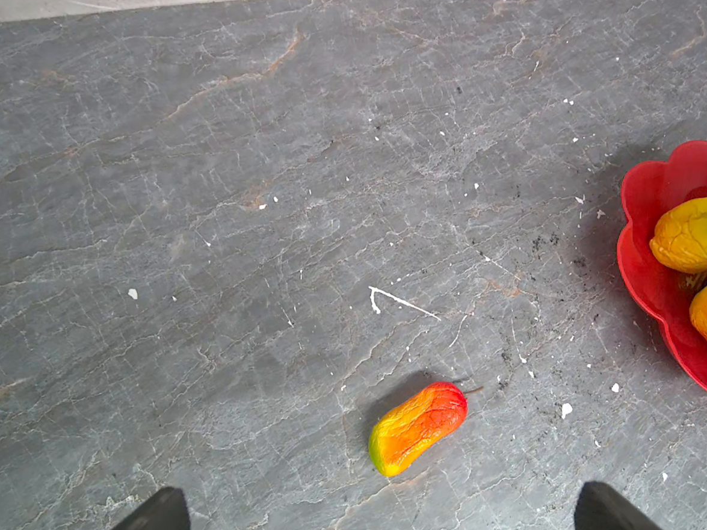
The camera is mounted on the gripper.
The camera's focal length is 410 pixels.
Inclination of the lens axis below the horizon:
65°
